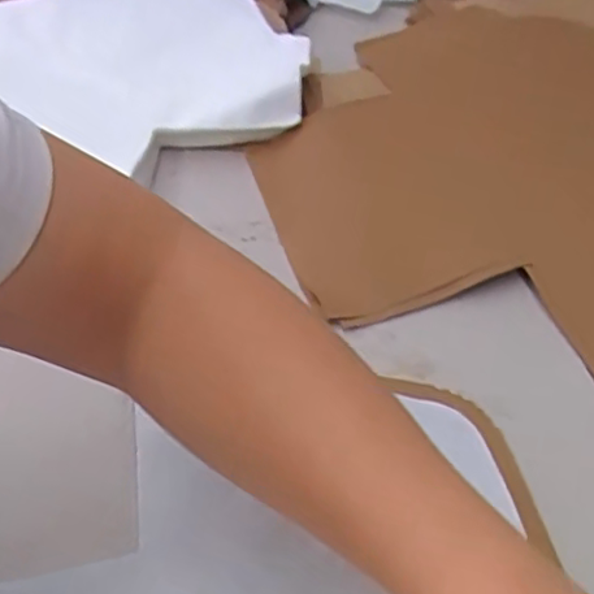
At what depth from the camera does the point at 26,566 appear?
346 millimetres

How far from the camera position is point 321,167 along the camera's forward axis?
605 millimetres

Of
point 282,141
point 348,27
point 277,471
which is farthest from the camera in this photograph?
point 348,27

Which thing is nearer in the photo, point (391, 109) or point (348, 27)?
point (391, 109)

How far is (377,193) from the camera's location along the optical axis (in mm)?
614

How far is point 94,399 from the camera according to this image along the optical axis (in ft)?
1.37

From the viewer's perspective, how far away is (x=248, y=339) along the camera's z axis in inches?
10.50

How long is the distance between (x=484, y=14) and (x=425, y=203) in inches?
7.41

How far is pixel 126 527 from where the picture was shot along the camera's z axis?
0.35 m

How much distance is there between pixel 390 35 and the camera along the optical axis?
678mm

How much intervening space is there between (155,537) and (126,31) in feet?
1.57

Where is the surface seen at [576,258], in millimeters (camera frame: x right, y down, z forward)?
(266, -36, 693)

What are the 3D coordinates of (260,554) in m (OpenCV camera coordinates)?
(-0.017, 0.119, 0.331)

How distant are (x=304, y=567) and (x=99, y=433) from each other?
0.471 feet

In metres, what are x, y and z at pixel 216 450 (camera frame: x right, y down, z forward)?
(-0.032, 0.061, 0.288)

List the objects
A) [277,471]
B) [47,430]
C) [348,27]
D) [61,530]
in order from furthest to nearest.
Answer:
[348,27] → [47,430] → [61,530] → [277,471]

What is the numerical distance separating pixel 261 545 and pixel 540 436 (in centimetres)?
15.2

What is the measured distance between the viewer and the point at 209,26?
2.097ft

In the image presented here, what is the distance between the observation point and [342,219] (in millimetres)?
615

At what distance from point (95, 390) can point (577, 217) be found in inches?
18.89

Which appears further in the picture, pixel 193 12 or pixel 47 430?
pixel 193 12

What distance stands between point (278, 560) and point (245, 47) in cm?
43.0
